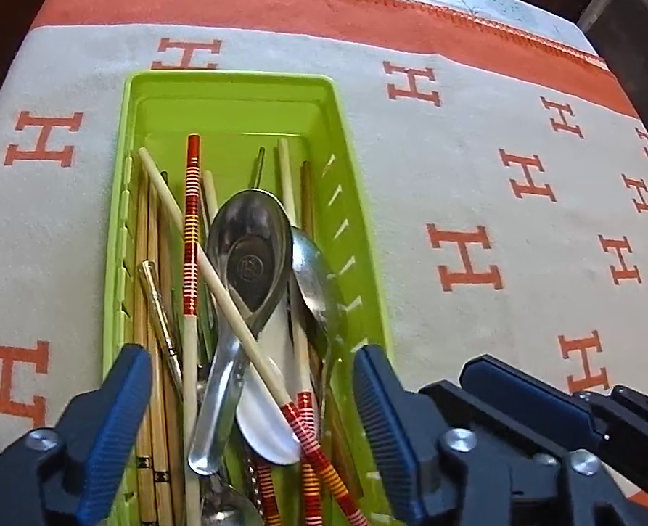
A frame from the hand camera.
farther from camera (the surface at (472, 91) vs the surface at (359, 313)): the surface at (472, 91)
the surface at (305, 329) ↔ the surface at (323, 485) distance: 7.5 cm
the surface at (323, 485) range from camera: 18.9 cm
